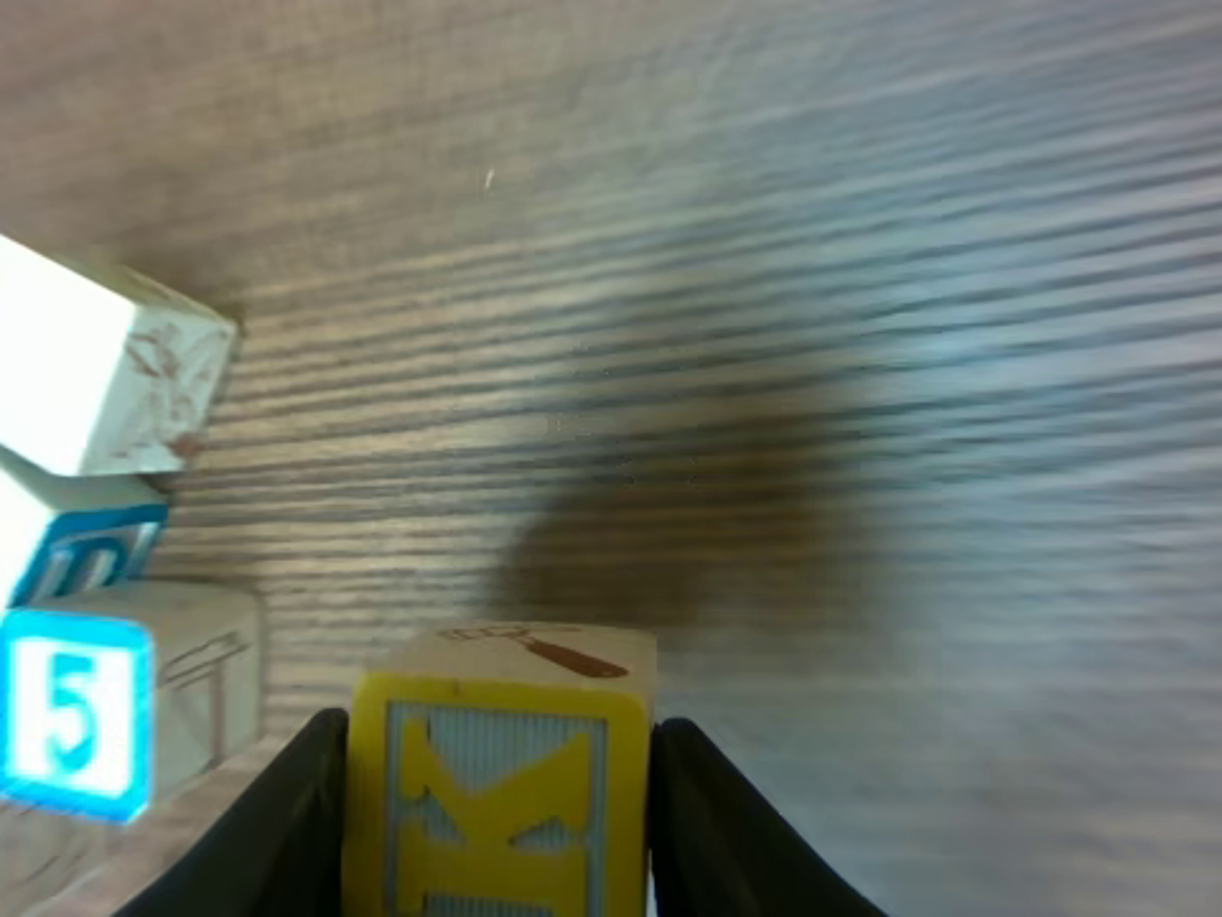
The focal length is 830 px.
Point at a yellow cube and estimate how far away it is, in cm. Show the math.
Position in the image: (502, 709)
Opposite edges: (350, 770), (647, 770)
Apparent size = 647 - 350 = 297 px
Actual size ≈ 2.9 cm
Depth = focal length * actual size / apparent size = 830 * 2.9 / 297 = 8.1 cm
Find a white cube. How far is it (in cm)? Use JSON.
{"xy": [85, 355], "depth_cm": 12.8}
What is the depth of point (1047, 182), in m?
0.117
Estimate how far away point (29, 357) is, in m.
0.130
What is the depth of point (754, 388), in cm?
12.9
